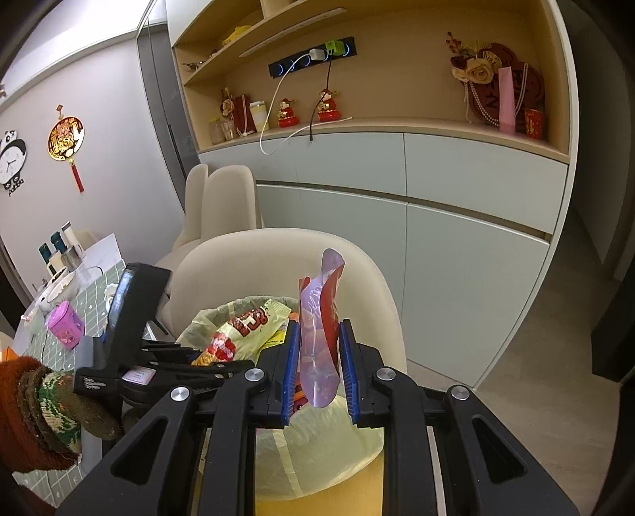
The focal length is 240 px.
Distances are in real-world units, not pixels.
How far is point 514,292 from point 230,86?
5.635 feet

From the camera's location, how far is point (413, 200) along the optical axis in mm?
617

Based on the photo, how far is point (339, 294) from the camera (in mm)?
304

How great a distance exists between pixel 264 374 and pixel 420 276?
2.422 feet

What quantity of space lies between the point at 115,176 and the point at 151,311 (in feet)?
7.320

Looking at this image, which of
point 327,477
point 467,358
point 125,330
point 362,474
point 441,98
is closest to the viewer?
point 125,330

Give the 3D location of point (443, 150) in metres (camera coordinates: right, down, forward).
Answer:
(0.293, -0.274, 0.476)

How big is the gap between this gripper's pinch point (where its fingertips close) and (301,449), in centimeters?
11.4

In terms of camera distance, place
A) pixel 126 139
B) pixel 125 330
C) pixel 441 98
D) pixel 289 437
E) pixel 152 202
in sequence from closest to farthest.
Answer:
1. pixel 125 330
2. pixel 289 437
3. pixel 441 98
4. pixel 126 139
5. pixel 152 202

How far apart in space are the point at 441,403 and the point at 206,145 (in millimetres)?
1604

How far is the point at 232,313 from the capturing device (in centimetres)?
32.9

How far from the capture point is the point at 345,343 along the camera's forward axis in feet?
0.333

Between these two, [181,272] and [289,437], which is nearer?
[289,437]

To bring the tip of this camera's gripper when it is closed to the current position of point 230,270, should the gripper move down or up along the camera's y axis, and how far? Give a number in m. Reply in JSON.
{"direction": "up", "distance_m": 0.032}

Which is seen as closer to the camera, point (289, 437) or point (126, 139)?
point (289, 437)

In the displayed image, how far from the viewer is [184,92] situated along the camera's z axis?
39.56 inches

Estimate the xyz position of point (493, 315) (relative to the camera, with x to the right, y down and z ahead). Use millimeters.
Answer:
(540, 149, 605)

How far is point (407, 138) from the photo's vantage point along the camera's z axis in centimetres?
51.7

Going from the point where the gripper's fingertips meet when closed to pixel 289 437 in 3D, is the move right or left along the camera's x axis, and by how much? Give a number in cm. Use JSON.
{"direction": "left", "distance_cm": 2.3}

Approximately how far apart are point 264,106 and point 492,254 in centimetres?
121.9

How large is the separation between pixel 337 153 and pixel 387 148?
0.166 m

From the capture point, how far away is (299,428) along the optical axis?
6.43 inches

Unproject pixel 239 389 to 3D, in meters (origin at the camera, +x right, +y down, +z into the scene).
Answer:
(-0.025, 0.039, 0.069)

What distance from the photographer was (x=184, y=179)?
1.630 m

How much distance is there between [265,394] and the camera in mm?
71

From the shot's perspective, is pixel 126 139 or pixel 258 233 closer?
pixel 258 233

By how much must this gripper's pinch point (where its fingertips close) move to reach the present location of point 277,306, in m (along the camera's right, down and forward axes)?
(-0.051, 0.011, 0.164)
